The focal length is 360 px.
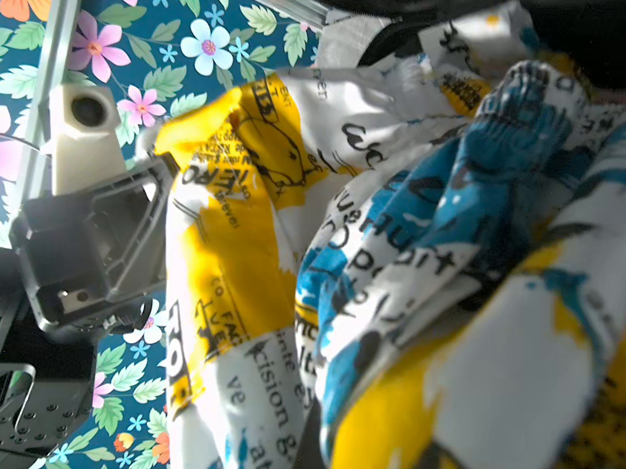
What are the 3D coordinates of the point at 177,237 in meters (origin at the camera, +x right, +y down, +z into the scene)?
(-0.054, 0.001, 0.151)

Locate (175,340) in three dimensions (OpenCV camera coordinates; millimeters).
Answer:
(-49, 35, 140)

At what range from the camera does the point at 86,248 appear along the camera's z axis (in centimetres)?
23.2

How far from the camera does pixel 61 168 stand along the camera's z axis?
0.248m

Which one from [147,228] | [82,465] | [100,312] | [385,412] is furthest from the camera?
[82,465]

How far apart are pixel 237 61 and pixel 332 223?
2.135 feet

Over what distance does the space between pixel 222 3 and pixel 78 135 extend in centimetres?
51.0

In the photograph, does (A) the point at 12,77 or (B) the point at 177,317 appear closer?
(B) the point at 177,317

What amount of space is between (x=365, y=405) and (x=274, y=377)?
0.179 feet

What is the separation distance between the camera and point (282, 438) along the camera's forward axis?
0.110 m

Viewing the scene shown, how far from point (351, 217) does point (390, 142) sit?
0.151ft

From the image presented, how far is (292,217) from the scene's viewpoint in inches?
6.15

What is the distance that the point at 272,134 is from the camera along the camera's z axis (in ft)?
0.540

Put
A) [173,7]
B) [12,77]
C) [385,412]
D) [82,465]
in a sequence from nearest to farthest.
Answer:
[385,412]
[12,77]
[173,7]
[82,465]

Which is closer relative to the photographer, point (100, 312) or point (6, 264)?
point (100, 312)

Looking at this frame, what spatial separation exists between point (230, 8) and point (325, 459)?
2.404 ft

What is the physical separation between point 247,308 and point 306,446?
0.063 m

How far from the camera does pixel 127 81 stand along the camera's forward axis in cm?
61.4

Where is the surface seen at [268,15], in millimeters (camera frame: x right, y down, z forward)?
(-85, -403, 672)

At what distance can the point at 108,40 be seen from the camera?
1.918ft

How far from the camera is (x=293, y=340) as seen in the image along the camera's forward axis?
12.8 centimetres

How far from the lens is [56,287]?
0.734 ft

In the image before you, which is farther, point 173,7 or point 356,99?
point 173,7
